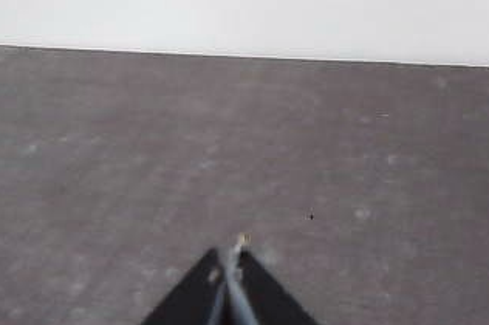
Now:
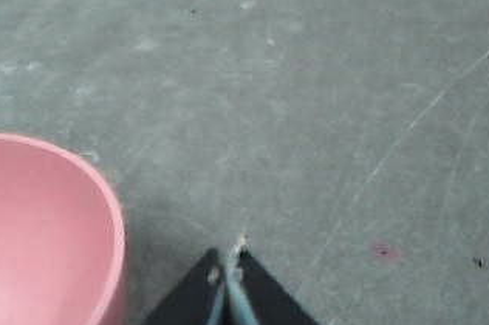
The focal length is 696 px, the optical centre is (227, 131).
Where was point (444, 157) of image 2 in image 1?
out of view
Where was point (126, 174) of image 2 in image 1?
out of view
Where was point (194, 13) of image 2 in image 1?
[313, 219]
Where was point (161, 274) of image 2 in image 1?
out of view
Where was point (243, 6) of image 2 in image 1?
[358, 217]
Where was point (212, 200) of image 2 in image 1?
out of view
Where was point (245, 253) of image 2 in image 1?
on the gripper
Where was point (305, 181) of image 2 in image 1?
out of view
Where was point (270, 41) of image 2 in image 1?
[385, 267]
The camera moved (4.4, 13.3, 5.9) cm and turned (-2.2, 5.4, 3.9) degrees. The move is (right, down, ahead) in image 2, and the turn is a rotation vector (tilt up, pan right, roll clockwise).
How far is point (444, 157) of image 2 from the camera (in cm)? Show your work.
In image 1: out of view, so can't triangulate
Depth ~ 34.2 cm
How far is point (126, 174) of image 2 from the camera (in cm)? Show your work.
In image 1: out of view, so can't triangulate
Depth ~ 35.4 cm
